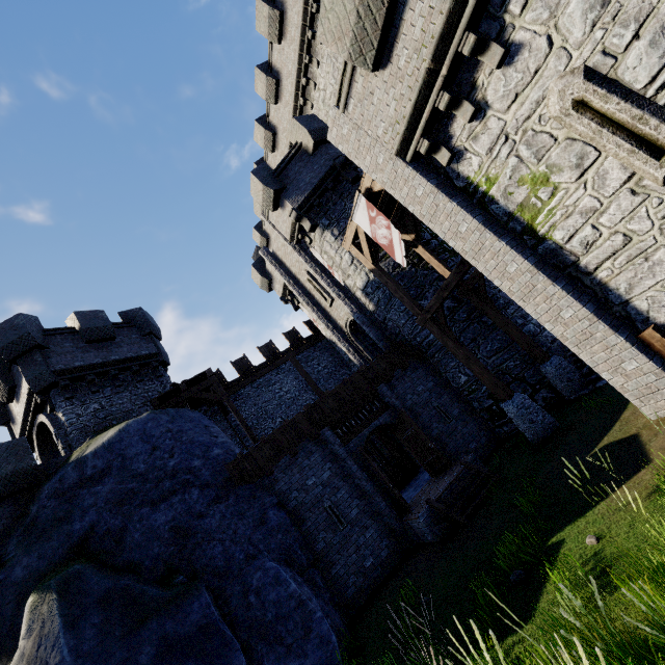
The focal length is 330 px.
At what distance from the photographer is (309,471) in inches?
457

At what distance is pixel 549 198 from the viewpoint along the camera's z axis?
6902 millimetres

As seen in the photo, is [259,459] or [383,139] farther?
[259,459]

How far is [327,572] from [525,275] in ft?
33.0

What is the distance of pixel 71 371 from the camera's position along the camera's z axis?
48.9 ft

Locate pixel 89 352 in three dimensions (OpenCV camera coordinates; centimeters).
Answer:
(-1166, 97, 1598)

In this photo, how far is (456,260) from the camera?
14.8 m

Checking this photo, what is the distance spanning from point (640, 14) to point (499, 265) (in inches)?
171

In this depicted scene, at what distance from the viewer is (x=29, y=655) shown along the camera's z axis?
6.70 metres

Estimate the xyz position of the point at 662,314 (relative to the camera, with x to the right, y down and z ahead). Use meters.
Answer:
(6.31, -0.35, 6.36)

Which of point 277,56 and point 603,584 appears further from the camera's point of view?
point 277,56

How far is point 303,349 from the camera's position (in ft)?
72.5

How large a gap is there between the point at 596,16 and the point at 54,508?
56.7 ft

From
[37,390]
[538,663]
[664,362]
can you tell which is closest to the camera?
[538,663]

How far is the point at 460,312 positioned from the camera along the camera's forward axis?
14125 mm

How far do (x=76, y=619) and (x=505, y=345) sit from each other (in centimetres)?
1500

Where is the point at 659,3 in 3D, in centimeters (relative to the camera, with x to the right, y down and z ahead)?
(469, -472, 477)

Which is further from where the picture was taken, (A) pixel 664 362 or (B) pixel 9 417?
(B) pixel 9 417

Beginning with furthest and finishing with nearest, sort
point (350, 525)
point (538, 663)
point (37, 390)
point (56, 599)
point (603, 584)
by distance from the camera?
point (37, 390) → point (350, 525) → point (56, 599) → point (603, 584) → point (538, 663)

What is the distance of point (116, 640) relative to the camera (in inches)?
269

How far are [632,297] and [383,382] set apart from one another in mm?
8842

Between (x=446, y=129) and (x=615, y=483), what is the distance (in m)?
8.12

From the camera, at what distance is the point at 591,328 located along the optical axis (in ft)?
22.8
